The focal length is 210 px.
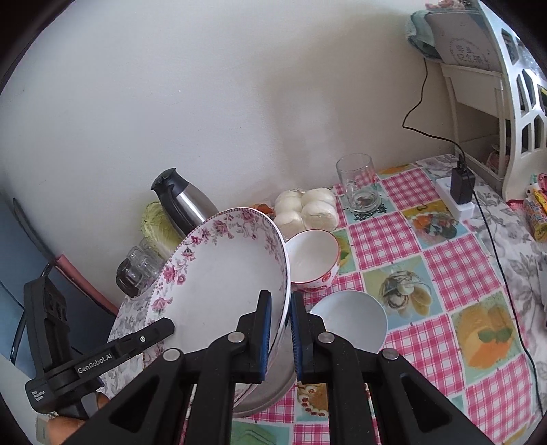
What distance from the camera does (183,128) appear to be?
499 millimetres

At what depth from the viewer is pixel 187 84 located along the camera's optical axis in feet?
1.34

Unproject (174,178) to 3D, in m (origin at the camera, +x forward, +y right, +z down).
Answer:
(0.449, -0.247, -0.153)

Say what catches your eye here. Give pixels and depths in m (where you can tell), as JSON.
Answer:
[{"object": "pale blue bowl", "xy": [352, 320], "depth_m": 0.277}, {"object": "white rack", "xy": [496, 103]}, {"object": "red-rimmed bowl", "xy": [313, 262], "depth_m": 0.396}, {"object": "glass mug", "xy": [359, 188]}]

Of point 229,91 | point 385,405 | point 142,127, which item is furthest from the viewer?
point 142,127

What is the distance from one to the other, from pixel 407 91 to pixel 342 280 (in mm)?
545

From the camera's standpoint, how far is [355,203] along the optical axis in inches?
17.12

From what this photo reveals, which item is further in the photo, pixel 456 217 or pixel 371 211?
pixel 371 211

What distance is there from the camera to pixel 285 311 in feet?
0.34

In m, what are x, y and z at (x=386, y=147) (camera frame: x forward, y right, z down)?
(0.516, 0.321, -0.279)

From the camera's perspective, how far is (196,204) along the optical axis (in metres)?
0.48

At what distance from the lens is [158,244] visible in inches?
21.95

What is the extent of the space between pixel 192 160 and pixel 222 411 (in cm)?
65.3

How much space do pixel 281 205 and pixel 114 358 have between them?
438 millimetres

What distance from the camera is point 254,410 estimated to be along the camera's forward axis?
7.89 inches

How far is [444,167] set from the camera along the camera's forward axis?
41.5 cm

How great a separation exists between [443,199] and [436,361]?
341 mm

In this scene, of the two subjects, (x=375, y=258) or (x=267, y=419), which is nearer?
(x=267, y=419)
